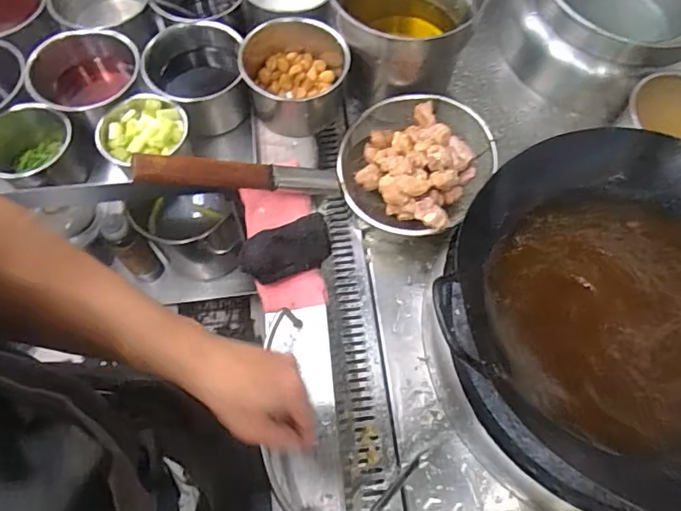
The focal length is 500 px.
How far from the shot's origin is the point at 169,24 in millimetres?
760

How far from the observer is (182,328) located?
1.320 feet

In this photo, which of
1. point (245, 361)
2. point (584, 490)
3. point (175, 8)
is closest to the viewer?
point (245, 361)

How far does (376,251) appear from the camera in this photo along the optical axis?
78.0 cm

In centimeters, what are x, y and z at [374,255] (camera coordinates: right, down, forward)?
(5.2, -0.1, 77.7)

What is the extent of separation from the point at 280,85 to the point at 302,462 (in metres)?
0.548

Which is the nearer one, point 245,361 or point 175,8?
point 245,361

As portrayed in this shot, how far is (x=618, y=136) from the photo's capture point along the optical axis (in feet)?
1.870

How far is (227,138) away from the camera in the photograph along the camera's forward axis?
0.797 metres

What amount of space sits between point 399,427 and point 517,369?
202 millimetres

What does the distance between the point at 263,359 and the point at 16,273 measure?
0.193 m

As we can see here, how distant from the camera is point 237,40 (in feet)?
2.441

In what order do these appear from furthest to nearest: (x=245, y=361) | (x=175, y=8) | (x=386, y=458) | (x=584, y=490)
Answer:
(x=175, y=8), (x=386, y=458), (x=584, y=490), (x=245, y=361)

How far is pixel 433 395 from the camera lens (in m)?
0.702

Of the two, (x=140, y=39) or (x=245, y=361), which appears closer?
(x=245, y=361)

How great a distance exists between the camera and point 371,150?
2.451ft

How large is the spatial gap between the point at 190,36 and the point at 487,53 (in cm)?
53.9

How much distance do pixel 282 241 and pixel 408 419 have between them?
0.292m

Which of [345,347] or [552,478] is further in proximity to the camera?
[345,347]

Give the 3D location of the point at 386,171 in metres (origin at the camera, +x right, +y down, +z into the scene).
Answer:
(0.068, -0.125, 0.733)

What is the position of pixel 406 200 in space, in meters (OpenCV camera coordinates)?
(0.093, -0.079, 0.706)

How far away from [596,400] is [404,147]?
0.402 meters

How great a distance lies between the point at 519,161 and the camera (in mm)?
600
